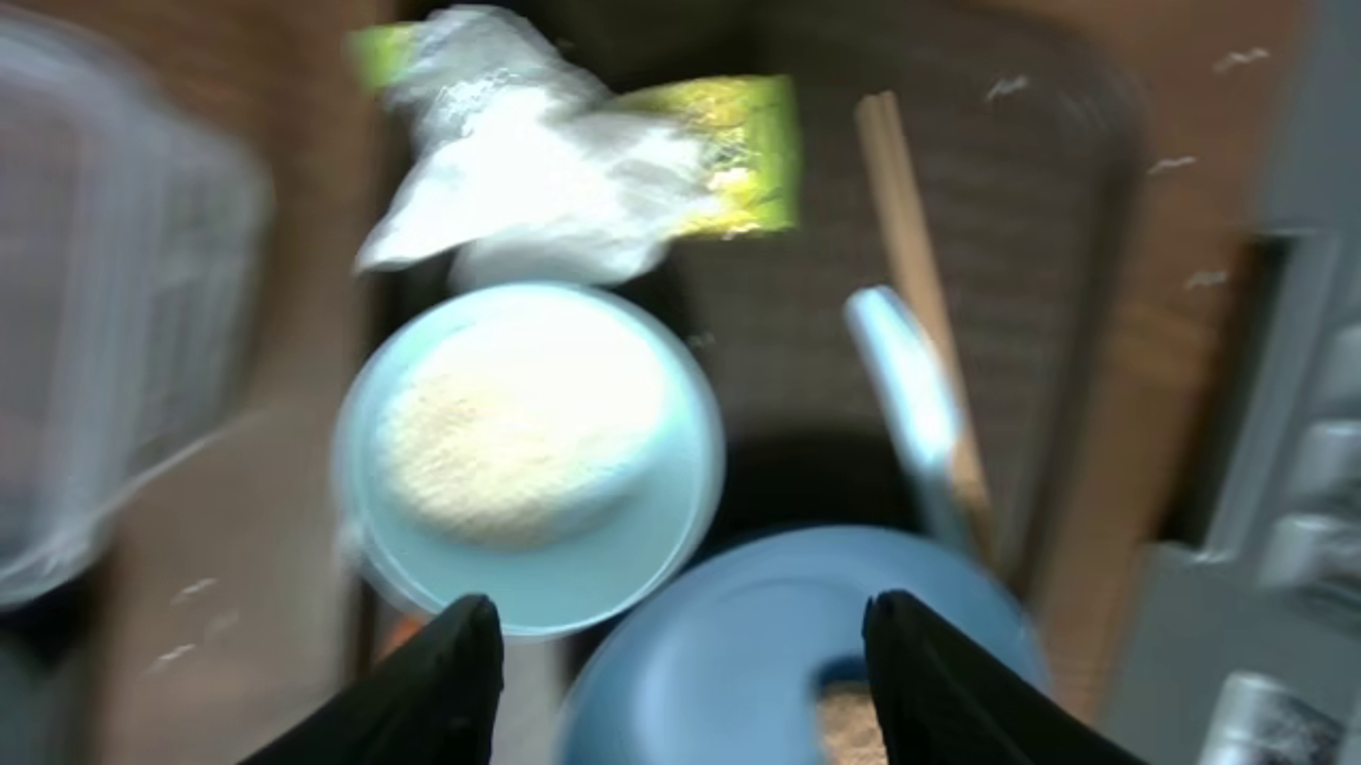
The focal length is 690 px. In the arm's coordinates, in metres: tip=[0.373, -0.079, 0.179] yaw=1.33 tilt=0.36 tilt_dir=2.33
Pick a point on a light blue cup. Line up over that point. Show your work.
Light blue cup: pixel (560, 585)
Going straight down, the gripper lands at: (592, 407)
Error right in the picture ≈ -0.013 m
Error up in the picture ≈ -0.063 m
Picture right, in the arm's axes = (cos(yaw), sin(yaw)) = (cos(1.33), sin(1.33)) = (0.238, 0.971)
Picture up, in the arm's axes = (-sin(yaw), cos(yaw)) = (-0.971, 0.238)
Move = error right × picture right + error up × picture up = -0.013 × (0.238, 0.971) + (-0.063) × (-0.971, 0.238) = (0.058, -0.028) m
Target = tip + move = (0.373, -0.079) + (0.058, -0.028) = (0.431, -0.107) m
Distance to move = √(0.058² + (-0.028)²) = 0.064 m
Already lined up (within 0.02 m)? 0.064 ≥ 0.02, so no
